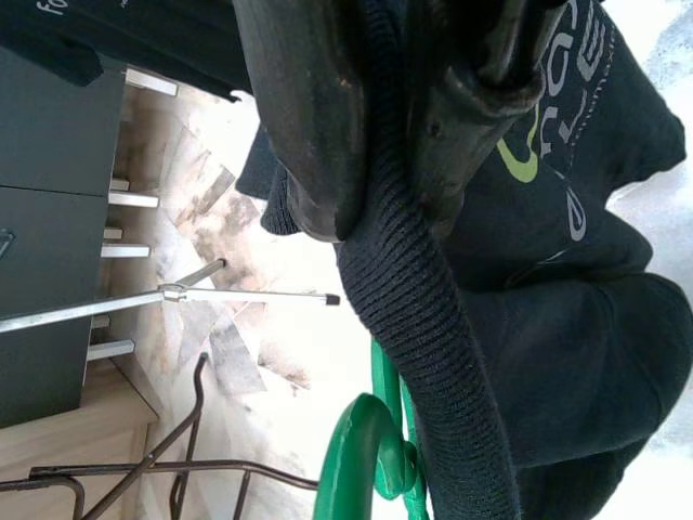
For the surface at <219, 283> versus the surface at <672, 78>, the deeper object is the surface at <219, 283>.
Of the pair the surface at <269, 347> and the surface at <466, 442>, the one farther out is the surface at <269, 347>.
Of the surface at <220, 302> and the surface at <303, 426>, the camera is closer to the surface at <303, 426>.
The distance between the lens and the surface at <259, 459> is one hundred eighteen centimetres.
